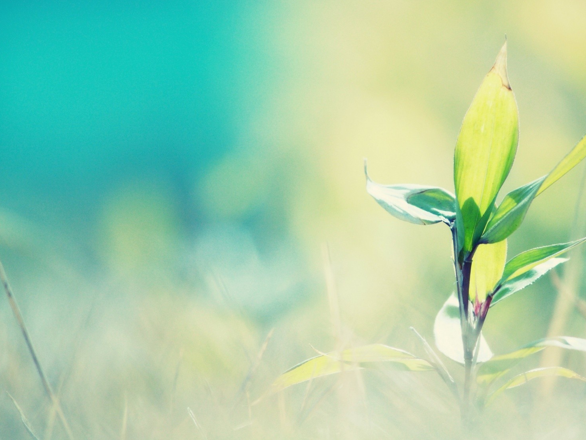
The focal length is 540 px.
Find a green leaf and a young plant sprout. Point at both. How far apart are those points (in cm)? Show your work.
Green leaf: pixel (485, 147), depth ≈ 18.2 cm
Young plant sprout: pixel (479, 244), depth ≈ 19.4 cm
Difference in the image plane ≈ 3.3 cm
Depth difference = 19.4 - 18.2 = 1.2 cm
Total distance = √(difference in the image plane² + depth difference²) = √(3.3² + 1.2²) = 3.5 cm
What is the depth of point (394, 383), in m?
0.220
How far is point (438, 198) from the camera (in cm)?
20.2
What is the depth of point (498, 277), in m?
0.208
